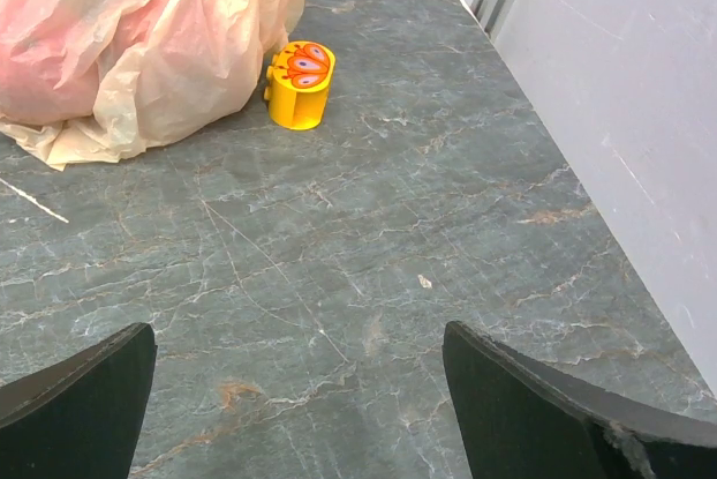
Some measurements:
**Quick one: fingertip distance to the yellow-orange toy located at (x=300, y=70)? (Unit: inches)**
About 9.5 in.

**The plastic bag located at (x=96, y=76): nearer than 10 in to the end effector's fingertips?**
Yes.

